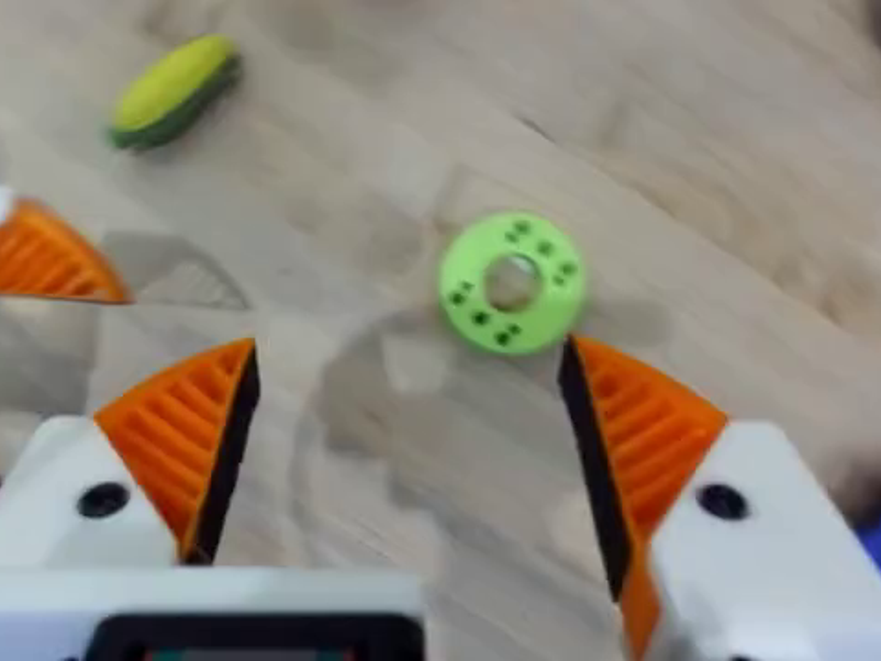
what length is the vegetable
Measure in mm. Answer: It's 94 millimeters long.
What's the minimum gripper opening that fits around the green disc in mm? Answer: I'd say 89 millimeters.
